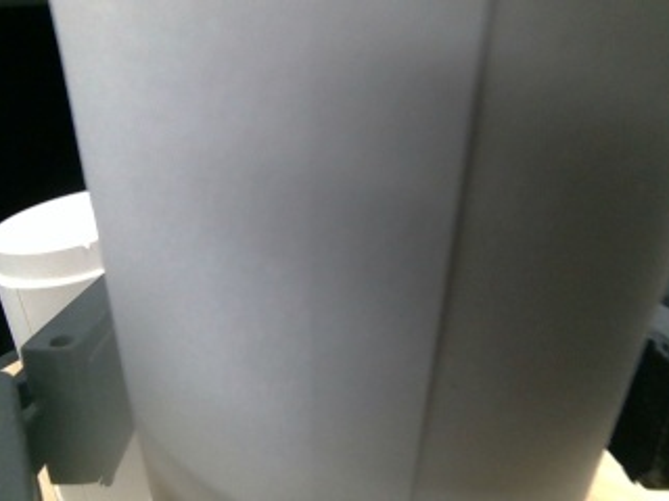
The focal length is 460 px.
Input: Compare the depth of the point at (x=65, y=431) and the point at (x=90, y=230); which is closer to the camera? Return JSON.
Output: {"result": "point at (x=65, y=431)"}
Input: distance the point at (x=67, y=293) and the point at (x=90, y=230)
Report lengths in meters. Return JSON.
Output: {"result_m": 0.023}
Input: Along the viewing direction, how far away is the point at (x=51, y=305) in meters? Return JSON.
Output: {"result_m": 0.138}
